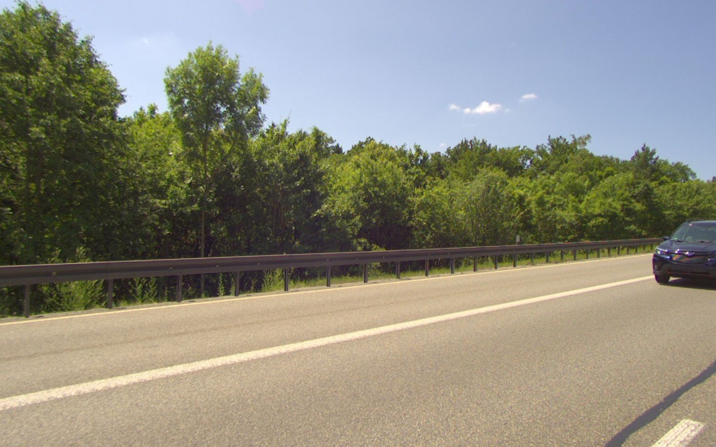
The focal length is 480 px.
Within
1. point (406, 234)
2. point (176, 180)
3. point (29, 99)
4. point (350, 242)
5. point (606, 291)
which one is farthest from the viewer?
point (406, 234)

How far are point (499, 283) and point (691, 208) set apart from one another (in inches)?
2345

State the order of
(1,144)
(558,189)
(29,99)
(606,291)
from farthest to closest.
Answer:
(558,189)
(1,144)
(29,99)
(606,291)

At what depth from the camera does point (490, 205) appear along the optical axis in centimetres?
2988

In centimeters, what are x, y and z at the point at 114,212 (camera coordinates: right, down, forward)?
(-785, -34, 1511)

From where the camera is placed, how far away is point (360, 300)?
9.32m

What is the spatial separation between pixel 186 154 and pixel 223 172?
2377 mm

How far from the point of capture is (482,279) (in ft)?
43.3

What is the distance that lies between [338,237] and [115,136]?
28.0 feet

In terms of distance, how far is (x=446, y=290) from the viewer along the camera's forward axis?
11.1m

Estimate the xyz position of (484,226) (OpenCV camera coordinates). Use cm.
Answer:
(754, 17, 2943)

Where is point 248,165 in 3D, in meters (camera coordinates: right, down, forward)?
(-4.34, -2.19, 18.80)

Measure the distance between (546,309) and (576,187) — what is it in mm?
39074

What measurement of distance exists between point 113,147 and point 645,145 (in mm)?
60409

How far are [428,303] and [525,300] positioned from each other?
82.1 inches

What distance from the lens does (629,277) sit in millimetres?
14441

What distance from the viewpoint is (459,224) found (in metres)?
29.5

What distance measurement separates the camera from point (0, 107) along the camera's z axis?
1296 cm

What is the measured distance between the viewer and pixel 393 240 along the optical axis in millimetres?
23545

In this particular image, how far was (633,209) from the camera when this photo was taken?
40.0m

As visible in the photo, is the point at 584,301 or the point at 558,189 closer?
the point at 584,301

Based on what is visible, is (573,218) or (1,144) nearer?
(1,144)

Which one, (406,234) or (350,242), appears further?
(406,234)
